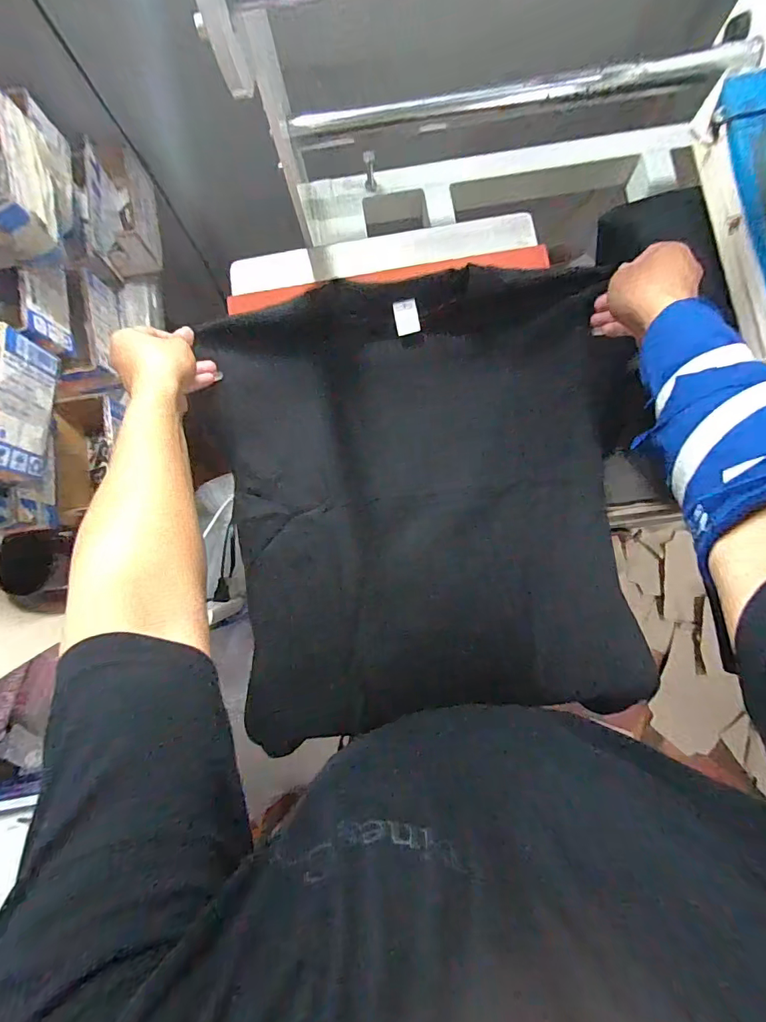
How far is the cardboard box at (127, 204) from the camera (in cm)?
66.9
